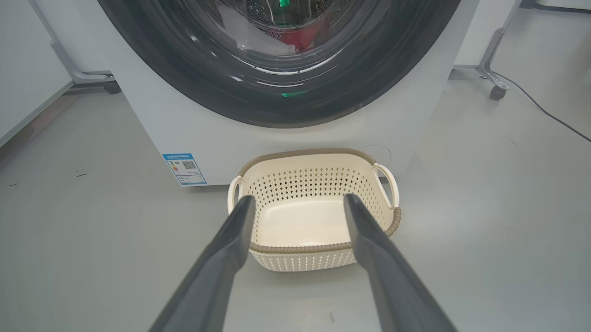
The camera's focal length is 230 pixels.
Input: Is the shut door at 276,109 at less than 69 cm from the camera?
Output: Yep
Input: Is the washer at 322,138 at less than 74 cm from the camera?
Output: Yep
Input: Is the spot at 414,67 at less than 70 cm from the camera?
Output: Yep
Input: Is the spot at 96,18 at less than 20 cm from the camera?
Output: Nope
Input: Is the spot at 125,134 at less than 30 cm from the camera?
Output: Nope
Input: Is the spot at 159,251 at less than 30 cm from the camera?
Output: Nope
